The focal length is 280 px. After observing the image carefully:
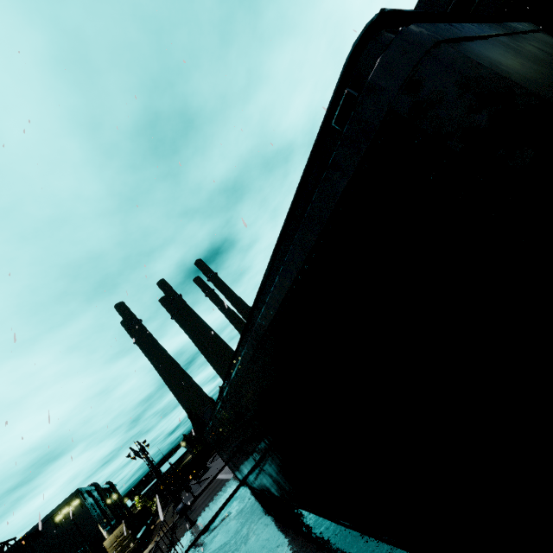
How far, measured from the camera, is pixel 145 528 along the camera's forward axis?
41531 mm

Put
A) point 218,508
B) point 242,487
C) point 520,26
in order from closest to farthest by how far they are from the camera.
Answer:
point 520,26
point 218,508
point 242,487

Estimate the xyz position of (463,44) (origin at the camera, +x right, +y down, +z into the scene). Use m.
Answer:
(0.69, -0.85, 1.02)

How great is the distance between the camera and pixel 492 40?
1258 millimetres

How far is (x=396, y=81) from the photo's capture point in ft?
3.01

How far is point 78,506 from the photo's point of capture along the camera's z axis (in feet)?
176

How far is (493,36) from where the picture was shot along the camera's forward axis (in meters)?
1.31

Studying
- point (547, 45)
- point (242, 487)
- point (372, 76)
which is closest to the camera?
point (372, 76)

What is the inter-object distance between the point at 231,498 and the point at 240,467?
35.7 ft

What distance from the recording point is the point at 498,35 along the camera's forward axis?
1359mm

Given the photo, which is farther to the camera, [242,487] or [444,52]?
[242,487]

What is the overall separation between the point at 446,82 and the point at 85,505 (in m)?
79.3

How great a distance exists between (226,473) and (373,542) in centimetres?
2913

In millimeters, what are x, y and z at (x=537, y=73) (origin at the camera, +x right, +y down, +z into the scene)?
(998, -776, 1060)

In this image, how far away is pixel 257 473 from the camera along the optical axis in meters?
7.70

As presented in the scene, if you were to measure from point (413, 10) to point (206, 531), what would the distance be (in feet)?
74.7

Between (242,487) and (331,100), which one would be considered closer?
(331,100)

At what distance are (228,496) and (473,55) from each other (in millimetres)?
22450

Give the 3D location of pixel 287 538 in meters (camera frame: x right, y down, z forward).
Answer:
(0.32, 7.78, 8.20)

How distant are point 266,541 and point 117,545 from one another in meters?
38.6

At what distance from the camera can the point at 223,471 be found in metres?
33.4

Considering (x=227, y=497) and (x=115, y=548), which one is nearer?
(x=227, y=497)

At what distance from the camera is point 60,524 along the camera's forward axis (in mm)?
51969
